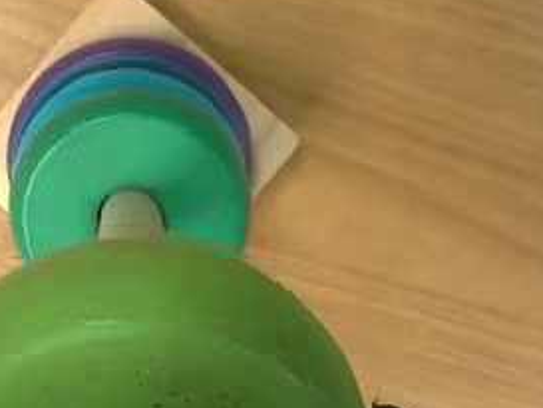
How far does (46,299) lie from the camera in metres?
0.081

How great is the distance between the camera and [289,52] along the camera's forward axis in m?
0.275

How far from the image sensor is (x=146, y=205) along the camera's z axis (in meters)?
0.168

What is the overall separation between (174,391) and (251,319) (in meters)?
0.011

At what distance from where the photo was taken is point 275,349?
0.083 meters

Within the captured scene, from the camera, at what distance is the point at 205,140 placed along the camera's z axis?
0.177 meters

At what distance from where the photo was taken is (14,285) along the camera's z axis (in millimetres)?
85

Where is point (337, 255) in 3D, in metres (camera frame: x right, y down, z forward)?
(0.023, 0.019, 0.299)

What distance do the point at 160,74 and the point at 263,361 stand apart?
136 millimetres

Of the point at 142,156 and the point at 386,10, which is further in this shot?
the point at 386,10

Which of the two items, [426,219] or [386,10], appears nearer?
[386,10]

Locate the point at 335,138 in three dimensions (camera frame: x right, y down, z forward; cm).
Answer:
(2.2, -2.4, 28.7)

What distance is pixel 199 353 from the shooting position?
7.9 cm

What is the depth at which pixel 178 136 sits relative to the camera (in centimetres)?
17.4

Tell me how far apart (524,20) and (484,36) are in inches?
0.59

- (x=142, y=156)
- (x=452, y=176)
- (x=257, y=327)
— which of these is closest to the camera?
(x=257, y=327)

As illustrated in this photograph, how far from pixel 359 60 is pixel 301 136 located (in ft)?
0.109

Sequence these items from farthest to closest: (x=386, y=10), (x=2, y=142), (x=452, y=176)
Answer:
(x=452, y=176) → (x=386, y=10) → (x=2, y=142)

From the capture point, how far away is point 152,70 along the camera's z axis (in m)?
0.203

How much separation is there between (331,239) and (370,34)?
0.076 m

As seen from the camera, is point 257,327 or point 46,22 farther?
point 46,22

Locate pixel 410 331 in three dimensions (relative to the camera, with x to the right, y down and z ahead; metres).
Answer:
(0.052, 0.049, 0.313)
